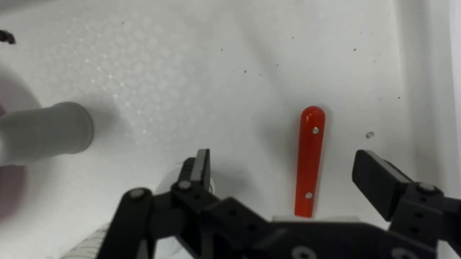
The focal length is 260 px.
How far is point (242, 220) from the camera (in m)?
0.087
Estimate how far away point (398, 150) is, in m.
0.202
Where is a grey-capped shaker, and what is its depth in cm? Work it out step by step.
Location: (47, 131)
Opposite edges: (39, 108), (49, 157)
Size in the image = √((49 - 39)² + (157 - 108)²) = 50 px
Physical size ≈ 3.7 cm
Depth = focal length · physical size / size in the image = 260 · 3.7 / 50 = 19.2 cm
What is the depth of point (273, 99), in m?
0.205
